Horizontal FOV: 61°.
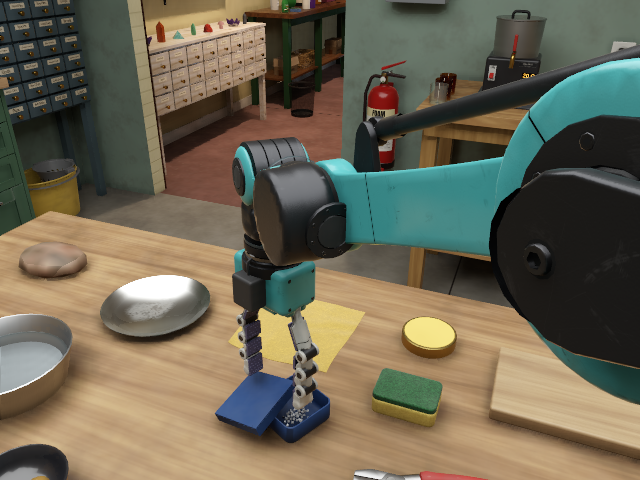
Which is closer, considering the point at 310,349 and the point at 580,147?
the point at 580,147

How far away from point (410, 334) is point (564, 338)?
2.197ft

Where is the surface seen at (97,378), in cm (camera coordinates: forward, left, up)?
(73.8, 30.0, -18.7)

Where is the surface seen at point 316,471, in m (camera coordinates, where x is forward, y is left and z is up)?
(0.609, 0.004, -0.258)

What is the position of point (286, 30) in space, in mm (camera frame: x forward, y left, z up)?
(5091, 312, 1953)

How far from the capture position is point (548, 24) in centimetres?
227.8

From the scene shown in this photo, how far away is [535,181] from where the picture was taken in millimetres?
142

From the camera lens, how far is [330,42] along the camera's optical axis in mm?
6606

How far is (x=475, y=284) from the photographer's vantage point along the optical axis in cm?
259.6

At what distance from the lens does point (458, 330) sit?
83.9cm

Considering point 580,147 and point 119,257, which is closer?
point 580,147

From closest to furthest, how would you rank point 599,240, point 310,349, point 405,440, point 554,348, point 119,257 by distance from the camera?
point 599,240 < point 554,348 < point 310,349 < point 405,440 < point 119,257

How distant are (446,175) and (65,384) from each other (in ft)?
2.071

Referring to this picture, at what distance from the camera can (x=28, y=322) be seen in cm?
78.1

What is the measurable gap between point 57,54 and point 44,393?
9.097ft

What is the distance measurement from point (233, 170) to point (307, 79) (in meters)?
6.436

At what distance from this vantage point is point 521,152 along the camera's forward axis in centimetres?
17.9

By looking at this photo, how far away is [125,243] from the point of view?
1076mm

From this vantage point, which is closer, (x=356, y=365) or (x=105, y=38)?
(x=356, y=365)

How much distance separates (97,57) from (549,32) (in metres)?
2.443

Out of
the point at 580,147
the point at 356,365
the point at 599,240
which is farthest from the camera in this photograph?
the point at 356,365

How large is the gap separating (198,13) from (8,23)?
2.094 meters

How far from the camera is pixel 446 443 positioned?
64.6cm
